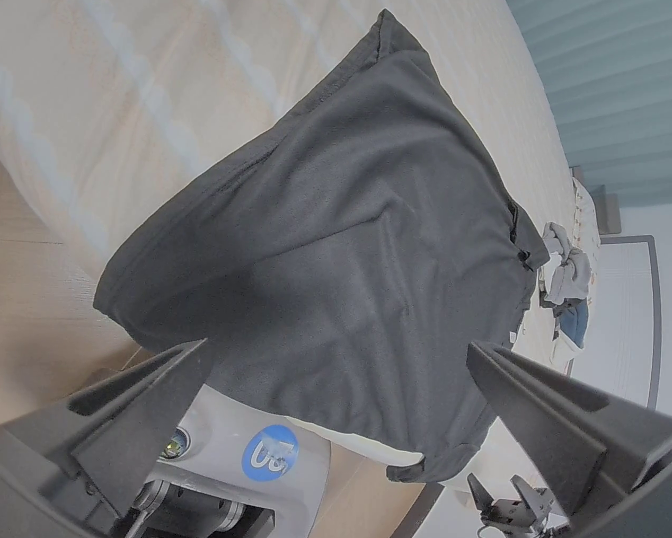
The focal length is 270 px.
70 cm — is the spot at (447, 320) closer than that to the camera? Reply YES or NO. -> YES
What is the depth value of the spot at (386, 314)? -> 24.3 cm
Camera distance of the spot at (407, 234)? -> 25.5 cm
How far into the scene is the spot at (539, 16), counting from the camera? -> 76.4 cm
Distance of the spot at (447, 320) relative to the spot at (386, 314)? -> 11.2 cm
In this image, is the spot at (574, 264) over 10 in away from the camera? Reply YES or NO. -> YES
